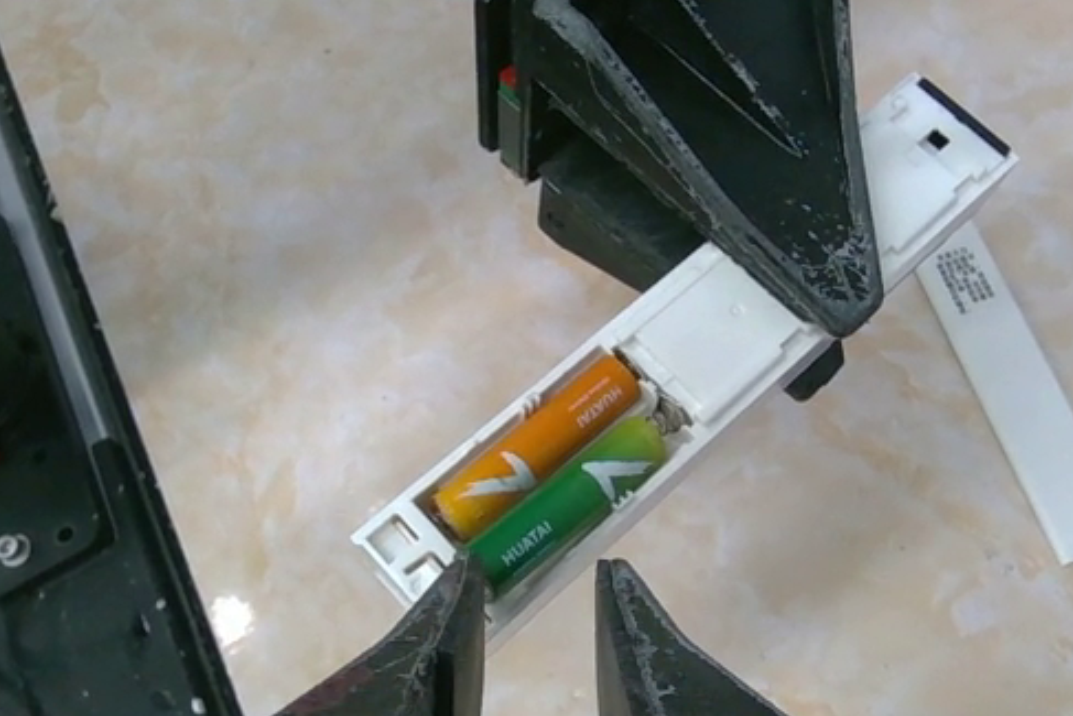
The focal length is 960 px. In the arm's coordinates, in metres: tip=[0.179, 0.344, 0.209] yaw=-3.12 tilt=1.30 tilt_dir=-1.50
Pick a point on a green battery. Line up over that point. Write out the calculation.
Green battery: pixel (613, 465)
Going straight down, the gripper lands at: (551, 600)
Error right in the picture ≈ 0.011 m
Error up in the picture ≈ 0.023 m
Picture right, in the arm's axes = (cos(yaw), sin(yaw)) = (cos(-3.12), sin(-3.12)) = (-1.000, -0.022)
Picture up, in the arm's axes = (-sin(yaw), cos(yaw)) = (0.022, -1.000)
Move = error right × picture right + error up × picture up = 0.011 × (-1.000, -0.022) + 0.023 × (0.022, -1.000) = (-0.010, -0.023) m
New position = tip + move = (0.179, 0.344) + (-0.010, -0.023) = (0.169, 0.321) m
Distance to move = √((-0.010)² + (-0.023)²) = 0.025 m
Lined up already (within 0.02 m)? 0.025 ≥ 0.02, so no
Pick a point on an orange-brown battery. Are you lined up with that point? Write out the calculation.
Orange-brown battery: pixel (600, 393)
Going straight down, the gripper lands at: (551, 600)
Error right in the picture ≈ 0.010 m
Error up in the picture ≈ 0.036 m
Picture right, in the arm's axes = (cos(yaw), sin(yaw)) = (cos(-3.12), sin(-3.12)) = (-1.000, -0.022)
Picture up, in the arm's axes = (-sin(yaw), cos(yaw)) = (0.022, -1.000)
Move = error right × picture right + error up × picture up = 0.010 × (-1.000, -0.022) + 0.036 × (0.022, -1.000) = (-0.009, -0.036) m
New position = tip + move = (0.179, 0.344) + (-0.009, -0.036) = (0.170, 0.308) m
Distance to move = √((-0.009)² + (-0.036)²) = 0.037 m
Lined up (within 0.02 m)? 0.037 ≥ 0.02, so no
